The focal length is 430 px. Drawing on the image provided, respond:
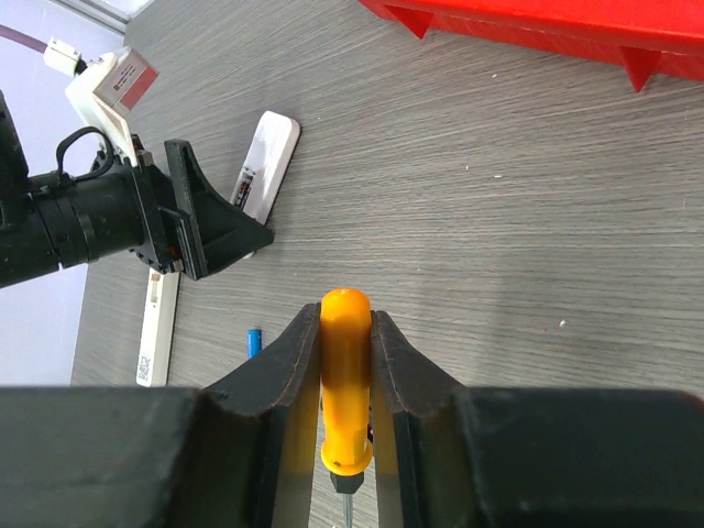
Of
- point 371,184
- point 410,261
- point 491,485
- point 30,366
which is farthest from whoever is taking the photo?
point 30,366

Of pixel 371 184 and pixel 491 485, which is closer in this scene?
pixel 491 485

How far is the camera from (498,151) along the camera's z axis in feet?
0.831

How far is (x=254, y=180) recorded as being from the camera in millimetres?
396

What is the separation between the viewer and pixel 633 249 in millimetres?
202

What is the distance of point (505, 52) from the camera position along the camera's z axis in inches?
10.15

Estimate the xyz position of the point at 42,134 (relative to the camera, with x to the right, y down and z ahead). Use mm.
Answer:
(-504, -209, 690)

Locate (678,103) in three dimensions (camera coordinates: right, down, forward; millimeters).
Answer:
(151, -74, 198)

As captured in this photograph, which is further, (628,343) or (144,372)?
(144,372)

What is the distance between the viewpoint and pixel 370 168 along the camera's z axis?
319 mm

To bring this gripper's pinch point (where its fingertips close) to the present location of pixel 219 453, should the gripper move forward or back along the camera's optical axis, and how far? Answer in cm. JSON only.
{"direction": "back", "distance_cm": 11.0}

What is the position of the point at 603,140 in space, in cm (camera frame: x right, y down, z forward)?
(12.7, -6.3, 21.7)

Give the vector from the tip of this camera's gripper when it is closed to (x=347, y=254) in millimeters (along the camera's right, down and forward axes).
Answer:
(-2, -25, 174)

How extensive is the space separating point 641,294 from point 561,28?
123 mm

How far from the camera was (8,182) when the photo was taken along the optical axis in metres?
0.241

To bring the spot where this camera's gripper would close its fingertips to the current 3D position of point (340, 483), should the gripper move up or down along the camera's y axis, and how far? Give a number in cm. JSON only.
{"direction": "down", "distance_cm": 6.5}

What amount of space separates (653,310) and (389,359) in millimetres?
162

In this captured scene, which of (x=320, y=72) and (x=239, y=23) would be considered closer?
(x=320, y=72)

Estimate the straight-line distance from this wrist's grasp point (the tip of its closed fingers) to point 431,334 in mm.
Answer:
132

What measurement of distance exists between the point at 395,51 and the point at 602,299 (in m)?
0.224

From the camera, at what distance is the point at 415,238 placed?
285 mm

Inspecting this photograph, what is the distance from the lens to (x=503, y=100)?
25.5cm

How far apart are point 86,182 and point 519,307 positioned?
0.291 metres

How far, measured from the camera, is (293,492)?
0.065 meters

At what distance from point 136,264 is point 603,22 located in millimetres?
569

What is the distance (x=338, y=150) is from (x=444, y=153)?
0.324ft

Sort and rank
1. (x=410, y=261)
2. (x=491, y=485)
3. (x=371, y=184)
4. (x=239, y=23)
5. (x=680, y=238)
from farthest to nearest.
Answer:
(x=239, y=23)
(x=371, y=184)
(x=410, y=261)
(x=680, y=238)
(x=491, y=485)
